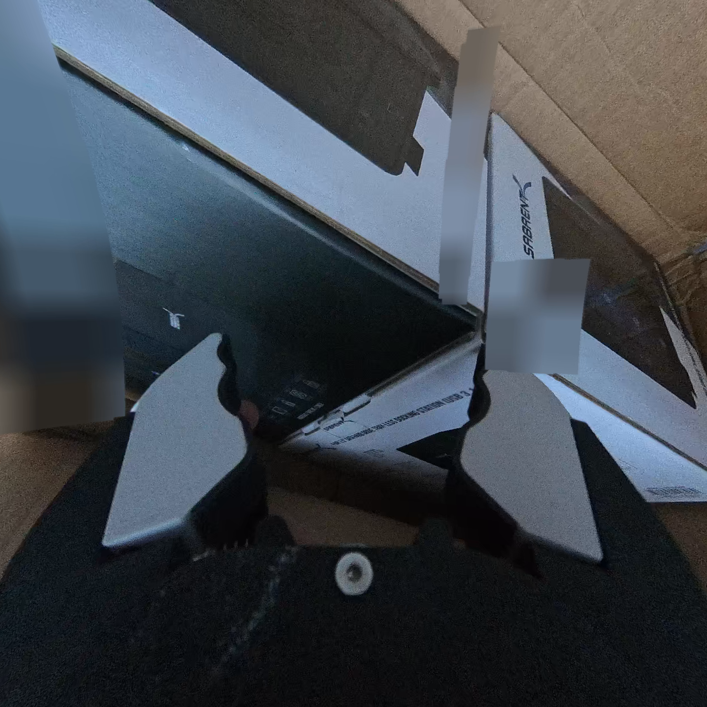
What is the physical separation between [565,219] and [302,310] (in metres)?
0.222

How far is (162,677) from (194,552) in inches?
0.91

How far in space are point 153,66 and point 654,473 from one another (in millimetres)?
330

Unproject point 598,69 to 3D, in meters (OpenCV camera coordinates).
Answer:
(0.177, -0.204, 0.227)

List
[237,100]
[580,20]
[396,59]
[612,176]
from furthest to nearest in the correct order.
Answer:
[612,176] > [580,20] > [396,59] > [237,100]

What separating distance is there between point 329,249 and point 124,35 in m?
0.088

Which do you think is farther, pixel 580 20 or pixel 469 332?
pixel 580 20

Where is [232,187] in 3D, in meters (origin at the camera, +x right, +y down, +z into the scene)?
(-0.040, -0.055, 0.105)

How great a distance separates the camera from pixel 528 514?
6.0 cm

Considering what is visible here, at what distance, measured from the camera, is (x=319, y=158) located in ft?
0.392

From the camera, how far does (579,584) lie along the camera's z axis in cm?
5.1

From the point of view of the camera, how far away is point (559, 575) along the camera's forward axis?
52mm

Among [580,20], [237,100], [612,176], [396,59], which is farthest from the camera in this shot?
[612,176]

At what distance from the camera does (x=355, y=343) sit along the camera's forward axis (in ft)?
0.522

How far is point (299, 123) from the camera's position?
12.2 centimetres

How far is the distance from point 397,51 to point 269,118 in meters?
0.140

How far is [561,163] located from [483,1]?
0.136 m

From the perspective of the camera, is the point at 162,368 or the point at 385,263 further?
the point at 162,368

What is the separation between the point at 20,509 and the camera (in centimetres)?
22.5

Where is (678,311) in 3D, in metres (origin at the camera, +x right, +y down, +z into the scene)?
(0.304, -0.039, 0.290)

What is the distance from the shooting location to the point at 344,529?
0.242 metres

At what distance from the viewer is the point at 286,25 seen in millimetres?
146
